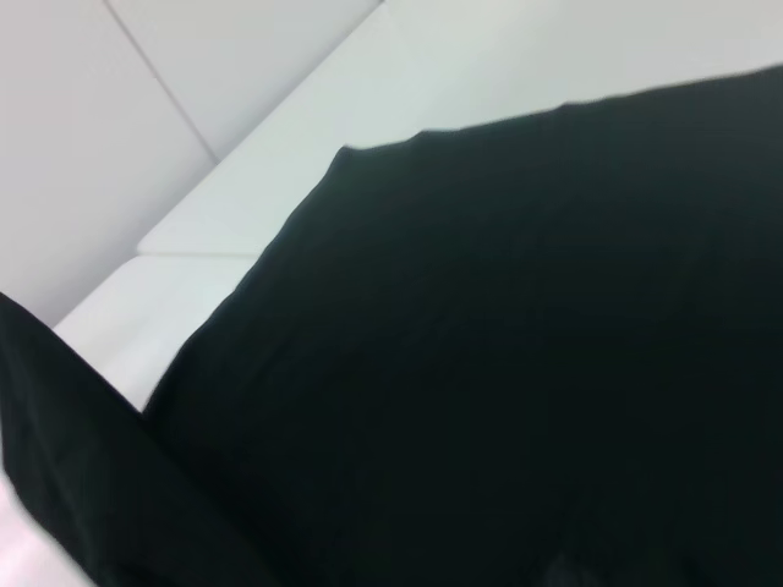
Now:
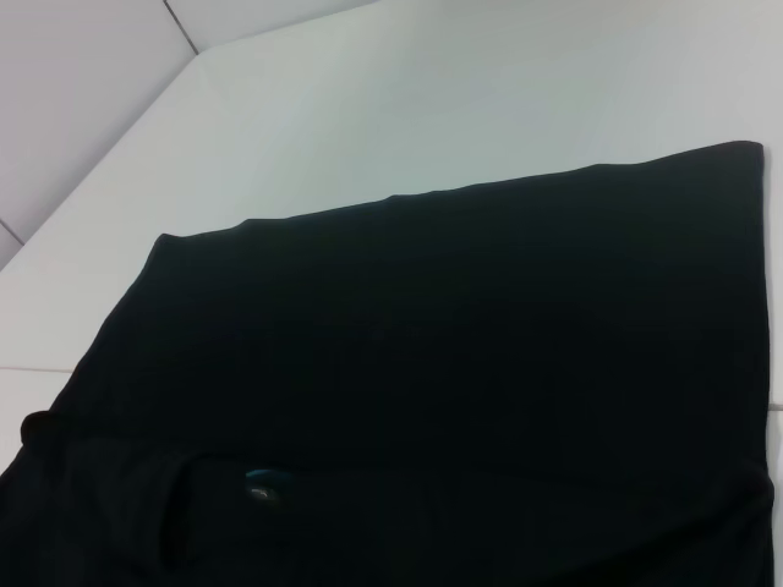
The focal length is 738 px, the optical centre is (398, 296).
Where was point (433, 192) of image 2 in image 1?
[606, 100]
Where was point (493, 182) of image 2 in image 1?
[669, 88]
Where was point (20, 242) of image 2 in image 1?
[215, 161]
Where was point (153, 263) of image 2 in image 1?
[334, 171]
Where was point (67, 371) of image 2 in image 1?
[253, 256]
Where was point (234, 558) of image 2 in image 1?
[400, 387]
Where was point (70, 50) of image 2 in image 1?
out of view
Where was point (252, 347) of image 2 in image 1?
[422, 232]
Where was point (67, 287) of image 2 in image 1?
[258, 193]
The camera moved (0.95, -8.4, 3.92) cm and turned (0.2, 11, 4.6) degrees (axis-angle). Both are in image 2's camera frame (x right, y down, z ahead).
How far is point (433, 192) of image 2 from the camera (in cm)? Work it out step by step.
In image 1: (606, 100)
Lens distortion: small
With the camera's turn undone = (606, 100) rotated by (-0.2, -11, -4.6) degrees = (444, 99)
Disparity in y = 99 − 192 = -93 px
Pixels from centre = 99 − 296 = -197 px
Depth = (focal length × move down − pixels from centre × move ahead) ÷ disparity = (738 × (-8.4) − (-197) × 3.92) ÷ (-93) = (-6199.2 − (-772.24)) ÷ (-93) = -5426.96 ÷ (-93) = 58.4 cm
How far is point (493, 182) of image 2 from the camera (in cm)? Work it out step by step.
In image 1: (669, 88)
Lens distortion: small
With the camera's turn undone = (669, 88) rotated by (-0.2, -11, -4.6) degrees = (501, 86)
Disparity in y = 86 − 182 = -96 px
Pixels from centre = 86 − 296 = -210 px
Depth = (focal length × move down − pixels from centre × move ahead) ÷ disparity = (738 × (-8.4) − (-210) × 3.92) ÷ (-96) = (-6199.2 − (-823.2)) ÷ (-96) = -5376 ÷ (-96) = 56.0 cm
